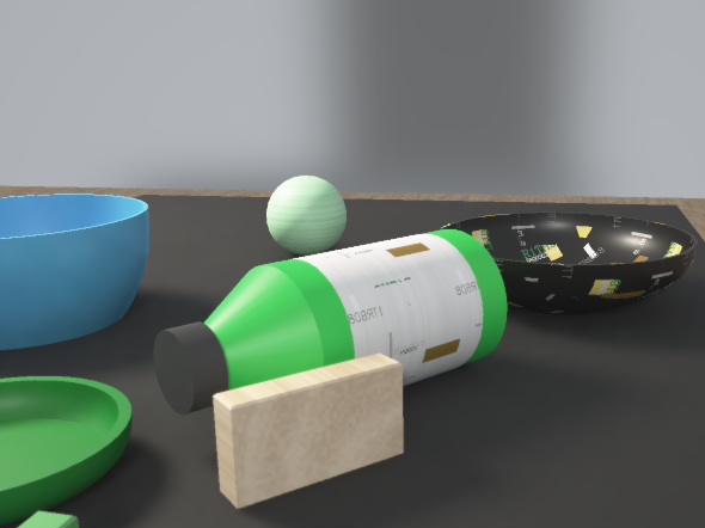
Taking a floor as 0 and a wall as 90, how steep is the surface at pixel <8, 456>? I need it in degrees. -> ~0°
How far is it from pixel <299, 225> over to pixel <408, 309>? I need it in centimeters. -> ~26cm
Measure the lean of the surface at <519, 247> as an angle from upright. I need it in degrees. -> ~48°
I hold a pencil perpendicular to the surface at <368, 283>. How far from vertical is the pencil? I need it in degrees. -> ~42°
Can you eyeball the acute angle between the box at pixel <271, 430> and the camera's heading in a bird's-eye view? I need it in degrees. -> ~58°
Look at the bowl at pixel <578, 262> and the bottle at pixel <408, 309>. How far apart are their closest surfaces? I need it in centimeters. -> ~4cm
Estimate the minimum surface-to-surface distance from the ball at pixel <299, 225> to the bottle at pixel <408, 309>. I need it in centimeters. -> ~18cm
